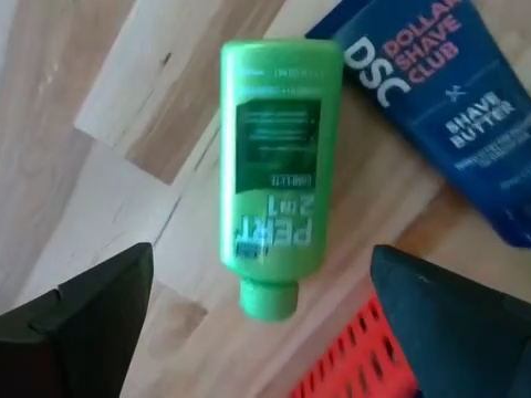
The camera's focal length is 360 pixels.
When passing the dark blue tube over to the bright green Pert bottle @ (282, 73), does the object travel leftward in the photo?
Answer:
yes
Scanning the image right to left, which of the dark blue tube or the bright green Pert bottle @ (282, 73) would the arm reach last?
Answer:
the bright green Pert bottle
